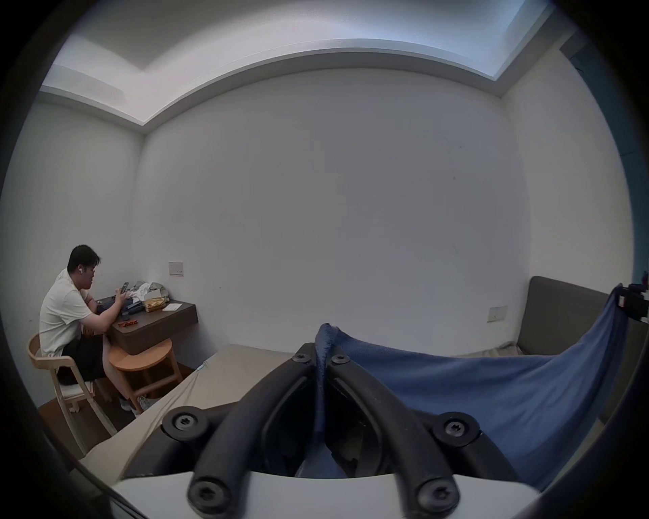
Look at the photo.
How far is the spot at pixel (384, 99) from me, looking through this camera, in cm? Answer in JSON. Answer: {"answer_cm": 84.3}
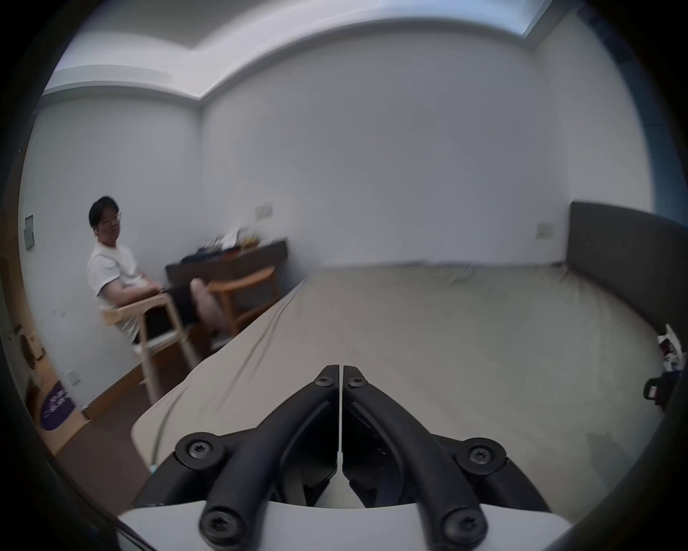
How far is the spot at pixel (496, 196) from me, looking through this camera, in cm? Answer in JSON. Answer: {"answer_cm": 104.8}
